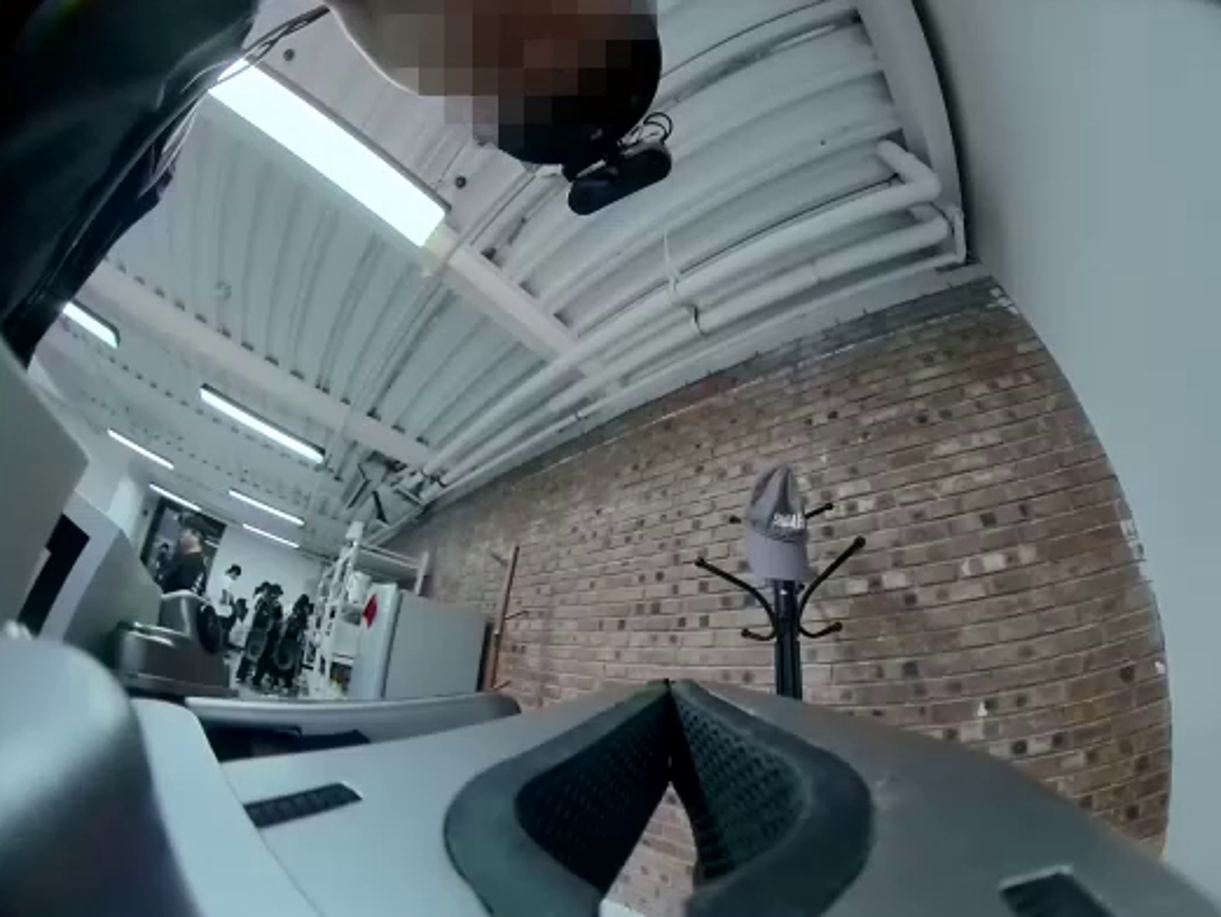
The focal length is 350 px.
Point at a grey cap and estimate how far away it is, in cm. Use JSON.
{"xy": [773, 515], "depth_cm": 64.1}
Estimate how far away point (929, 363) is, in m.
1.01
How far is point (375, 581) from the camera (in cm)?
251.5
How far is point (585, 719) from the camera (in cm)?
8.6
